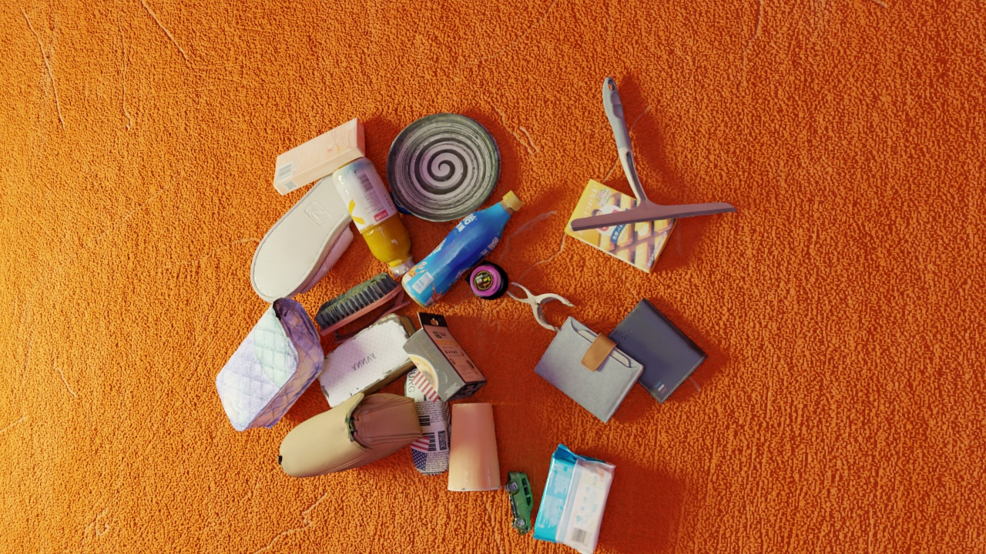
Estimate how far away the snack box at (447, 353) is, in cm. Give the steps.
Edge pixels: (419, 313), (472, 394)
Actual size parallel to the image plane ~ 14.3 cm
Size in pixels = sqrt((472 - 419)**2 + (394 - 313)**2) = 97 px
Focal length ~ 710 px
Depth = focal length * actual size / size in pixels = 710 * 14.3 / 97 = 104.7 cm
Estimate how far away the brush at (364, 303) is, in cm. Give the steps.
Edge pixels: (318, 326), (401, 285)
Actual size parallel to the image plane ~ 14.5 cm
Size in pixels = sqrt((401 - 318)**2 + (326 - 285)**2) = 93 px
Depth = focal length * actual size / size in pixels = 710 * 14.5 / 93 = 110.7 cm
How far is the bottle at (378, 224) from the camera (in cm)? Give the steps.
Edge pixels: (347, 163), (404, 273)
Actual size parallel to the image plane ~ 19.2 cm
Size in pixels = sqrt((404 - 347)**2 + (273 - 163)**2) = 124 px
Depth = focal length * actual size / size in pixels = 710 * 19.2 / 124 = 109.9 cm
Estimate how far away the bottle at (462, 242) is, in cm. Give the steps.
Edge pixels: (409, 297), (518, 197)
Actual size parallel to the image plane ~ 22.3 cm
Size in pixels = sqrt((518 - 409)**2 + (297 - 197)**2) = 148 px
Depth = focal length * actual size / size in pixels = 710 * 22.3 / 148 = 107.0 cm
